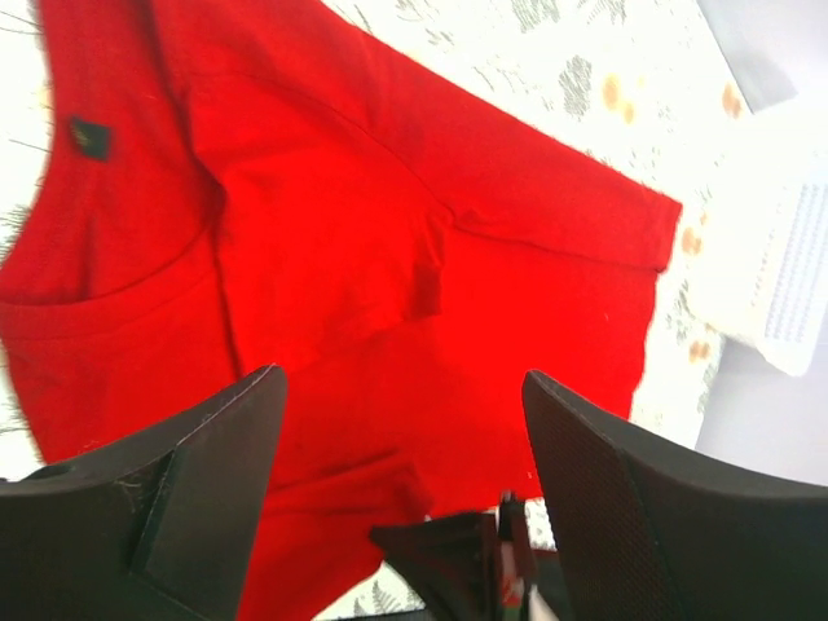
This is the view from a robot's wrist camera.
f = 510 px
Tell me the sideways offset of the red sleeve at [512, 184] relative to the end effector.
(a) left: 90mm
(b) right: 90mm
b
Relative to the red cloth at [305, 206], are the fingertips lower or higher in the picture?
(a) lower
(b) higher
a
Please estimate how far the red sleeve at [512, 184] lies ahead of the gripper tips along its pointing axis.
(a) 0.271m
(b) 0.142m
a
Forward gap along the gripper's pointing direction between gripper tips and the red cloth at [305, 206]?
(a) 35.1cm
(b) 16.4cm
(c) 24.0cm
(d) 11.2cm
b
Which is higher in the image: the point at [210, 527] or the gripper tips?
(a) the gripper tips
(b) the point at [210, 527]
a
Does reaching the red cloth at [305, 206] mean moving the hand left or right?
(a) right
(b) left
b
